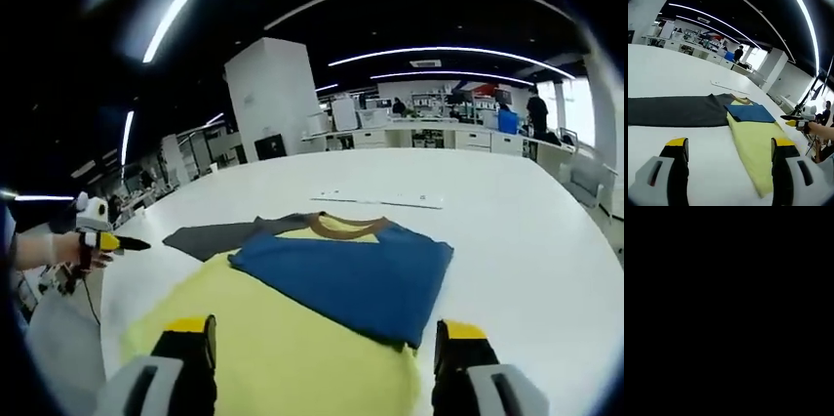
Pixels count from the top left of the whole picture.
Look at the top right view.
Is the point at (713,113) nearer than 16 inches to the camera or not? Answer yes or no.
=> yes
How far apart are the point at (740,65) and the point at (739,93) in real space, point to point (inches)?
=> Best guess: 98.3 inches.
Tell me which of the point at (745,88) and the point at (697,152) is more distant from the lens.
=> The point at (745,88) sits farther back.
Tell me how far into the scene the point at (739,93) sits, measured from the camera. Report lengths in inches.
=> The point at (739,93) sits about 22.2 inches away.
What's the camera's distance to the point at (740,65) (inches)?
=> I'd say 108.3 inches.
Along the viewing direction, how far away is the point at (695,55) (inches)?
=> Its depth is about 139.0 inches.
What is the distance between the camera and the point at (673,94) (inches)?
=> The point at (673,94) sits about 9.9 inches away.
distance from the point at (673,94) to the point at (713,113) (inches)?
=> Best guess: 5.8 inches.
